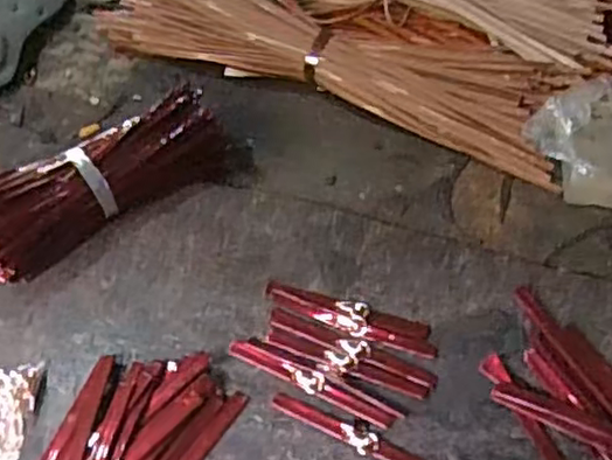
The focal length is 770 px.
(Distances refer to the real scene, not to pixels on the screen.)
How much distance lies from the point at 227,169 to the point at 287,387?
0.232m

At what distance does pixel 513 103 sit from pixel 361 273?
270mm

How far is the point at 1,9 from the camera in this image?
0.927m

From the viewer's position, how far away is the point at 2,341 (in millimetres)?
648

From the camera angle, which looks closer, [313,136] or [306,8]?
[313,136]

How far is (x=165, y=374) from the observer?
60.7 centimetres

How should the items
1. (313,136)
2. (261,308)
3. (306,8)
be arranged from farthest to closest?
1. (306,8)
2. (313,136)
3. (261,308)

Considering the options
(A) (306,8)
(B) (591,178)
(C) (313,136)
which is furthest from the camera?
(A) (306,8)

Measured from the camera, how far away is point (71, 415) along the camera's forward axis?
0.594 meters

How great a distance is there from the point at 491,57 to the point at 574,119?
0.125 m

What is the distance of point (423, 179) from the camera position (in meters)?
0.757

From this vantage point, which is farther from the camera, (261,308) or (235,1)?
(235,1)

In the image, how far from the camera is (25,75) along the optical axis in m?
0.851

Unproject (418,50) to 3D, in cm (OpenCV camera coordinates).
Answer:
(12.2, -19.4, 83.3)

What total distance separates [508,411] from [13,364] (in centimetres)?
40.5

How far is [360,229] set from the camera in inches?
27.35

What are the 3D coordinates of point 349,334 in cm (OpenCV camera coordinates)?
(3.6, 8.6, 63.2)

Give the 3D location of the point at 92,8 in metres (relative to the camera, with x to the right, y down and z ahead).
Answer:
(-0.264, -0.274, 0.952)

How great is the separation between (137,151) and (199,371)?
0.733ft

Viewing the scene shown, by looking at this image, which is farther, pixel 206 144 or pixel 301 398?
pixel 206 144

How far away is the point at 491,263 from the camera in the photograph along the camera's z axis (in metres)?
0.670

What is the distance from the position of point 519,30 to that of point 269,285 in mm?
416

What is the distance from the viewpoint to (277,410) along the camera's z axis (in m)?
0.603
